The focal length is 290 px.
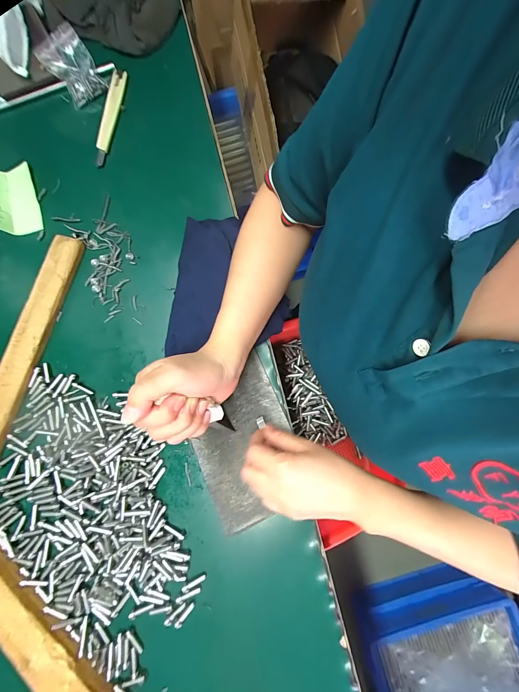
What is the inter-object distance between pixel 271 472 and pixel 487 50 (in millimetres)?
303

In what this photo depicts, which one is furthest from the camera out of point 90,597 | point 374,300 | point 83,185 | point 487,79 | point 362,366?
point 83,185

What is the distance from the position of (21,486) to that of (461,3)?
520 millimetres

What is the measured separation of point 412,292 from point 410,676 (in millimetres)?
1092

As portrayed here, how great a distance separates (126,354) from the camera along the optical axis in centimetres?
36.0

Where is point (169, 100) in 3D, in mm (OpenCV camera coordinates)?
(-122, -334, 401)

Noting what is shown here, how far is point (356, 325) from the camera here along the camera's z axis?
21.4 cm

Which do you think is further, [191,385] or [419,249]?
[191,385]

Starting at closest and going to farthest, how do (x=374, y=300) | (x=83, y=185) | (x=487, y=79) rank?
(x=487, y=79) → (x=374, y=300) → (x=83, y=185)

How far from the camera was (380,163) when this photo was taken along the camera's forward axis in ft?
0.590

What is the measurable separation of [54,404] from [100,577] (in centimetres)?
19.7

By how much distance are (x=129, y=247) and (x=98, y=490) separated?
0.296 meters

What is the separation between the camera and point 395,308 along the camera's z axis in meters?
0.190

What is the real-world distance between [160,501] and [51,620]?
155 millimetres

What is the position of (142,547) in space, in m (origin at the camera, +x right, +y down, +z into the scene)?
(-0.125, 0.215, 0.314)

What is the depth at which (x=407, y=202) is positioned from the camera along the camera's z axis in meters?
0.170

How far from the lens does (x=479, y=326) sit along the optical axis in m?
0.160

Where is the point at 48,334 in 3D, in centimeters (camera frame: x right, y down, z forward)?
(-25.9, -1.4, 36.0)

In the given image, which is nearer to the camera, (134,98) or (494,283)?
(494,283)

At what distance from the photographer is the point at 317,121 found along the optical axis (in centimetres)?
23.1

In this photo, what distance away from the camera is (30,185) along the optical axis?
1.291 feet

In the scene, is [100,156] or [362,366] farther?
[100,156]

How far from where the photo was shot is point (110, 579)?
1.030 ft
